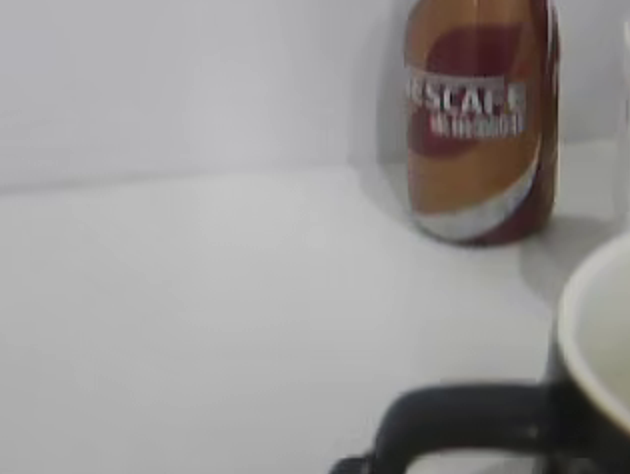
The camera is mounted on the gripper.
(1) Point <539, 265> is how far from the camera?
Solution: 13.6 in
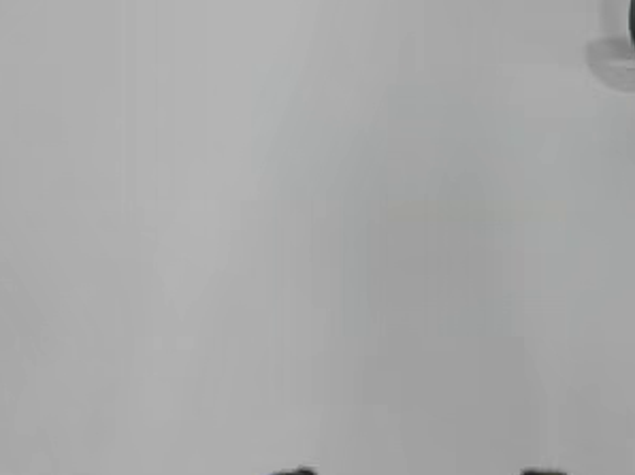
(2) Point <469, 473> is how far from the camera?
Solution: 12.4 in
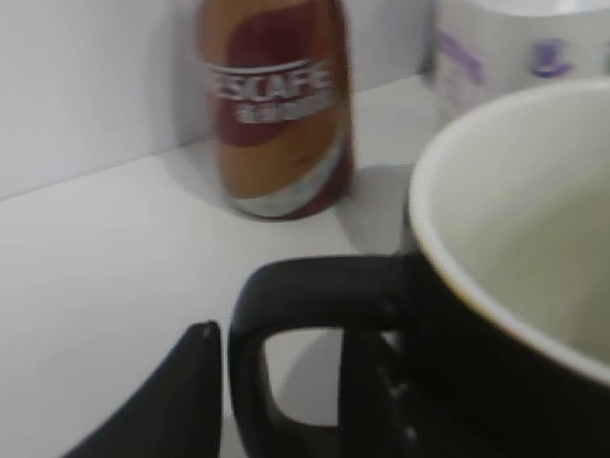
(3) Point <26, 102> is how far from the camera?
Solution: 10.3 in
